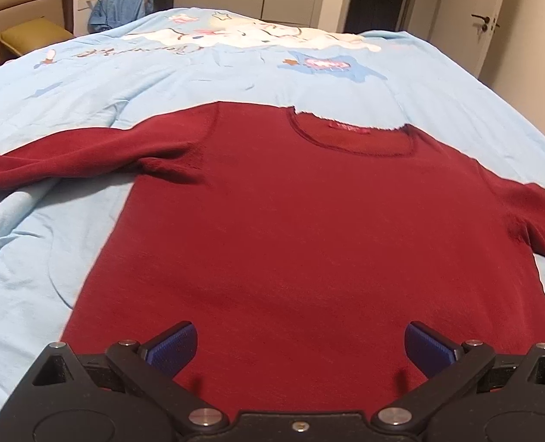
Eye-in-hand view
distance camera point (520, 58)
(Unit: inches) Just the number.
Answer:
62.6
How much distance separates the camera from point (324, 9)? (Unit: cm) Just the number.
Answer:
232.2
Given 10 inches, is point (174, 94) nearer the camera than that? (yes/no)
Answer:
No
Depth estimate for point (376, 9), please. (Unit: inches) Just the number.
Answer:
134.3
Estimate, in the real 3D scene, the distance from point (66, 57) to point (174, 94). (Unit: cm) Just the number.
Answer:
61.9
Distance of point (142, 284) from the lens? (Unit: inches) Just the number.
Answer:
8.1
